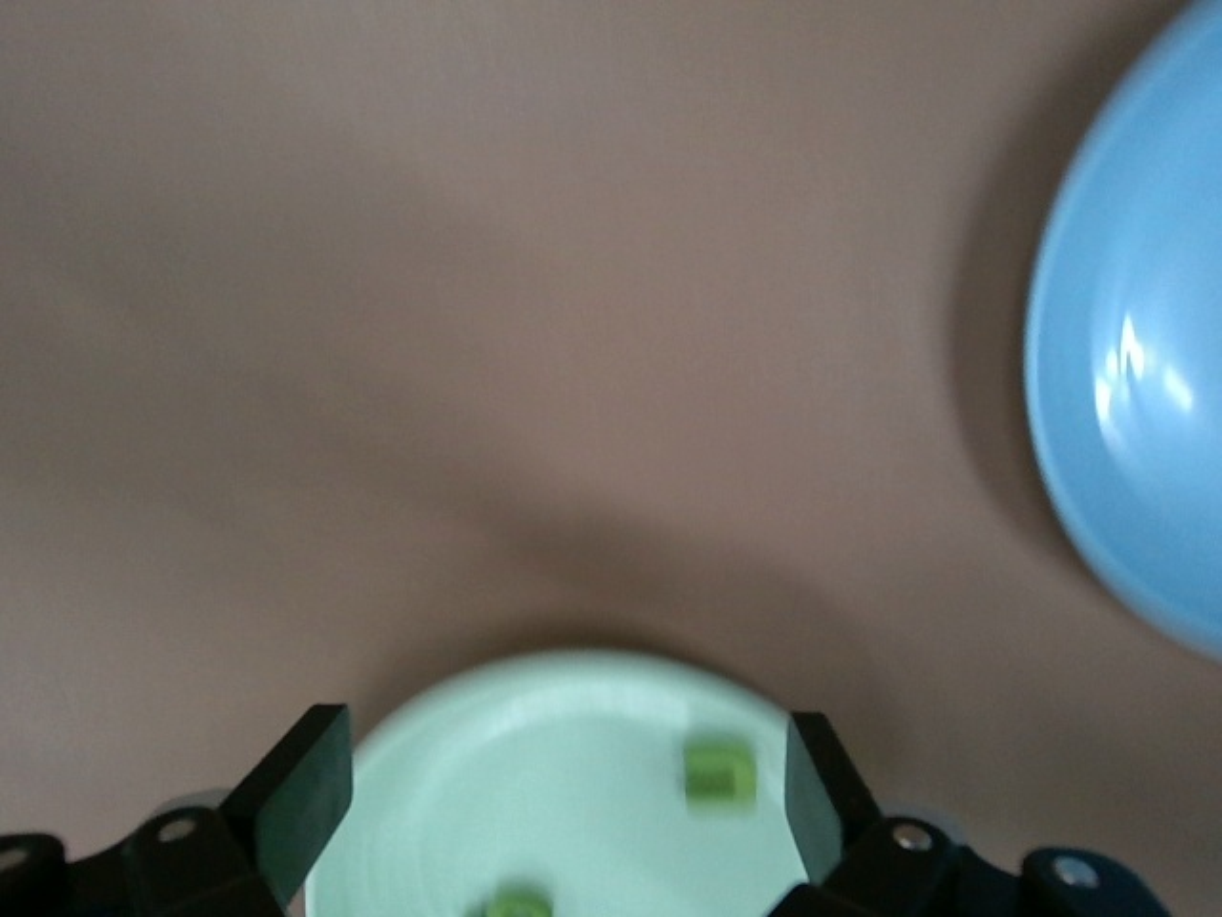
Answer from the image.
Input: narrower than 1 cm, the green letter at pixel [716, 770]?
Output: No
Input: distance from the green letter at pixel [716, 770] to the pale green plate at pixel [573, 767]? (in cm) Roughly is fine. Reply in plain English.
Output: About 5 cm, straight-line.
